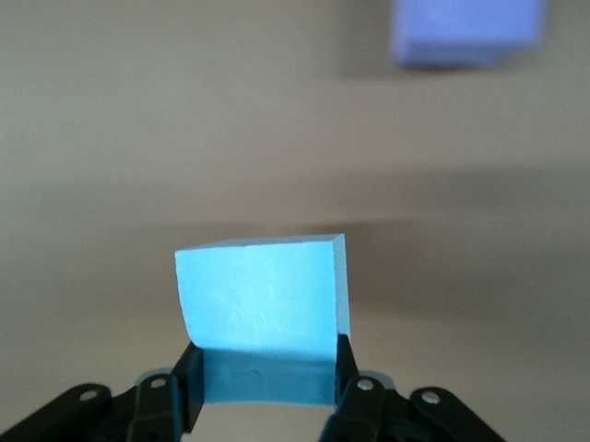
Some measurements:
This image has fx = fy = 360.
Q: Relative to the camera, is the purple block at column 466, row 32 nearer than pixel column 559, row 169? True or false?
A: true
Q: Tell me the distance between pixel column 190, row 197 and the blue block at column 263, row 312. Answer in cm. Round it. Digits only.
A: 17
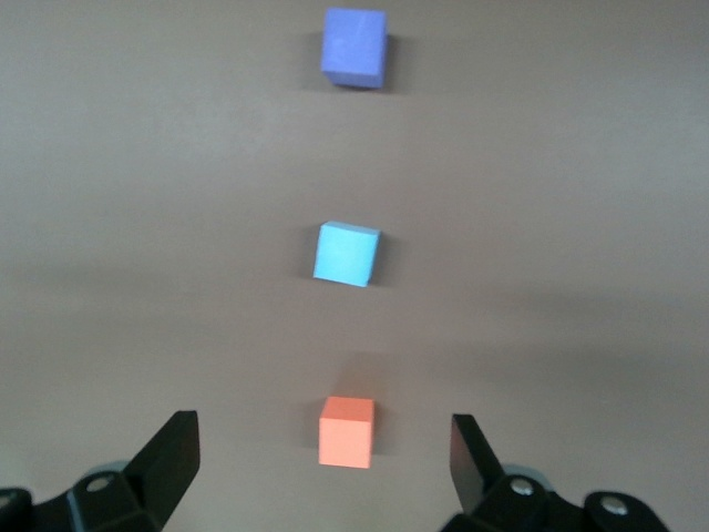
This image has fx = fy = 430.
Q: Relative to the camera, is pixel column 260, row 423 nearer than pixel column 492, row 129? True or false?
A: false
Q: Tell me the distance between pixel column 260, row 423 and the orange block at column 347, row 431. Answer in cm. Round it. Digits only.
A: 14
